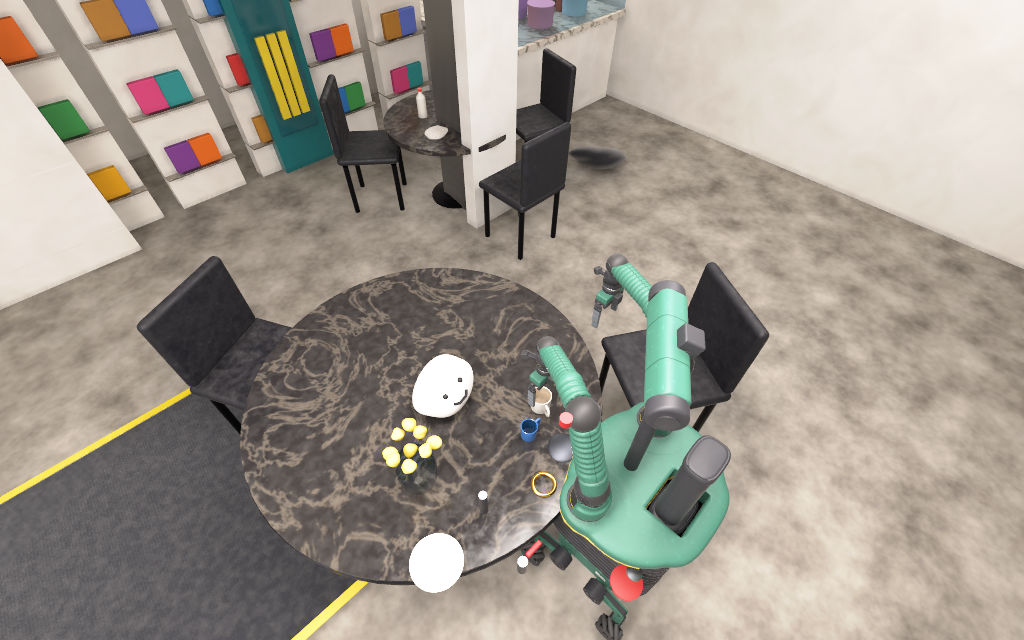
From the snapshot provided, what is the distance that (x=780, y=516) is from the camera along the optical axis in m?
2.53

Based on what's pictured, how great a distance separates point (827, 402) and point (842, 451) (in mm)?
330

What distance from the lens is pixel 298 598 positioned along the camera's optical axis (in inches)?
88.32

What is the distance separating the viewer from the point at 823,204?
433.7 cm

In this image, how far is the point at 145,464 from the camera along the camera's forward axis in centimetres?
265.8

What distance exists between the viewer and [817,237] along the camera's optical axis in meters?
4.03

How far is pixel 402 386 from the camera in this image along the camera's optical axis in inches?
84.78

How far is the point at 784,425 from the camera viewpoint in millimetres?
2877

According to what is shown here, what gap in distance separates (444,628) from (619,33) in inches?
221.09

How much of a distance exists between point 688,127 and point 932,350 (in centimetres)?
314.6

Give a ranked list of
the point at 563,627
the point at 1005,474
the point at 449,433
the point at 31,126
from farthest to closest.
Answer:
the point at 31,126 → the point at 1005,474 → the point at 563,627 → the point at 449,433

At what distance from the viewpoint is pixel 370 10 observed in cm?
436.4

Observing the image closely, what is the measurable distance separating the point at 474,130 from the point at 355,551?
9.101ft

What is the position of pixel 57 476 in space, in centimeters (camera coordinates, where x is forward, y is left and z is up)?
(260.8, 246.6, -84.9)

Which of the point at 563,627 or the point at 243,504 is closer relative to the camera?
the point at 563,627

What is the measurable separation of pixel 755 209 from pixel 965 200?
1.52 meters

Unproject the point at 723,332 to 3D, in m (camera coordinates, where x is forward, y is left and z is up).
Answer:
(2.308, -1.015, -0.060)

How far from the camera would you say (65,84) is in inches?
126.96

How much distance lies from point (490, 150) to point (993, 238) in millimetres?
4062

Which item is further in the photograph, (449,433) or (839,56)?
(839,56)

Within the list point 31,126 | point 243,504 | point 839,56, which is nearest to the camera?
point 243,504

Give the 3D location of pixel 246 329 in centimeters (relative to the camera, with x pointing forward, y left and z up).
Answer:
(262.7, 145.1, -5.2)

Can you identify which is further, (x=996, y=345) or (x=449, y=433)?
(x=996, y=345)
